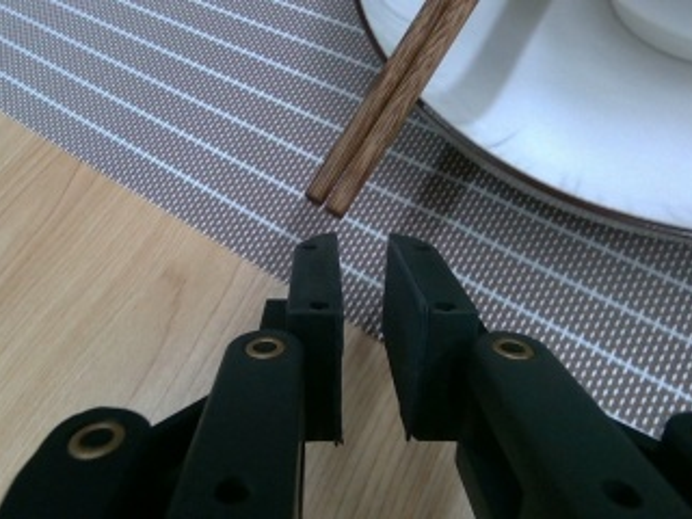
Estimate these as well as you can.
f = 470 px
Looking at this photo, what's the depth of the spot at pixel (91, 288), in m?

Roughly 0.135 metres.

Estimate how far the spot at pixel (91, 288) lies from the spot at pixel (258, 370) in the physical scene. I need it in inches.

Roughly 3.7 inches.

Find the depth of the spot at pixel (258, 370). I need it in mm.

Roughly 66 millimetres.

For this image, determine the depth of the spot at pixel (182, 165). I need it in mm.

Roughly 148 millimetres.

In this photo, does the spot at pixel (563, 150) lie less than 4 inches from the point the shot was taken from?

No.

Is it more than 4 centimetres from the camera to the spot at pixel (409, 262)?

Yes.

